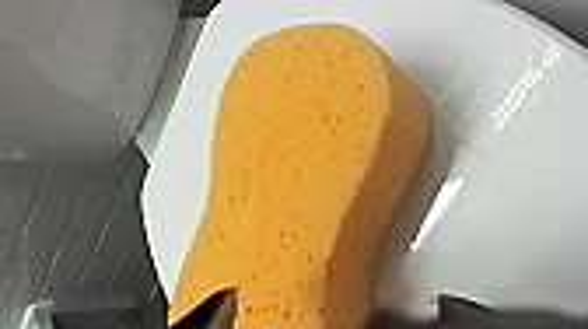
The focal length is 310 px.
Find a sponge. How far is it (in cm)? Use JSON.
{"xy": [323, 131], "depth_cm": 15.2}
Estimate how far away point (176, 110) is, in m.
0.386
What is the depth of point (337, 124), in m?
0.148
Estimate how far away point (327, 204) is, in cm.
14.6
